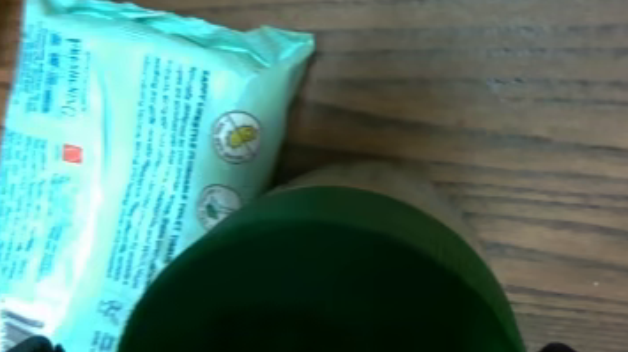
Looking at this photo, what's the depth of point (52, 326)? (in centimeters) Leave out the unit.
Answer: 15.6
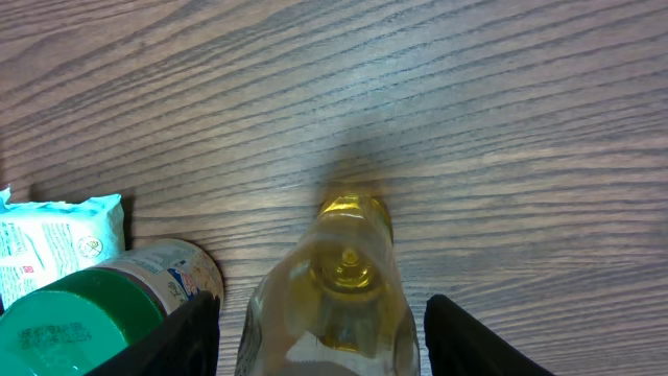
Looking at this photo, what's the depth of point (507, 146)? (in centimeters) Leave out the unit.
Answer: 18.6
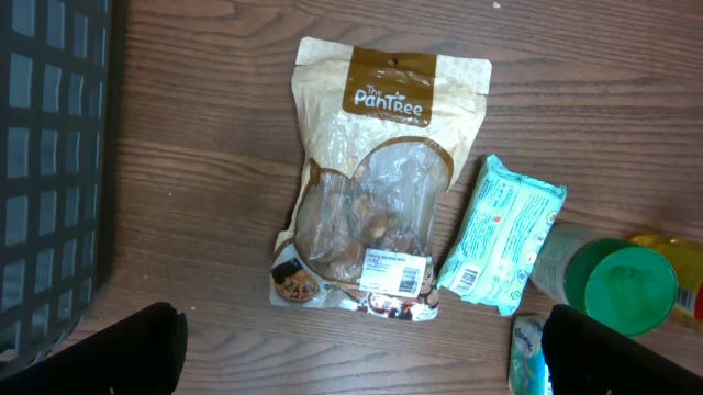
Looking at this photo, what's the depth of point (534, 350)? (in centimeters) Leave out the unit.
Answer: 30.1
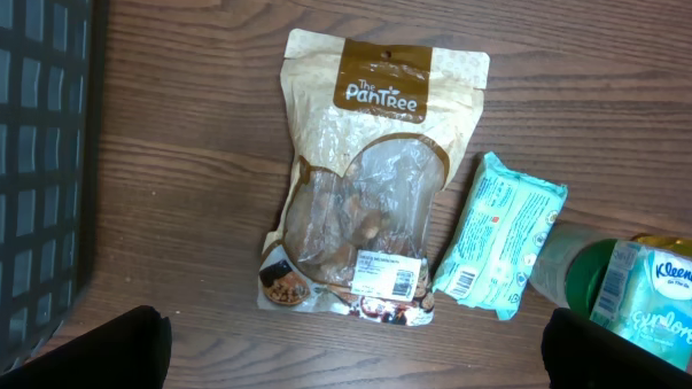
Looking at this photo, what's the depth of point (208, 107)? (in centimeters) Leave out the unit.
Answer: 30.0
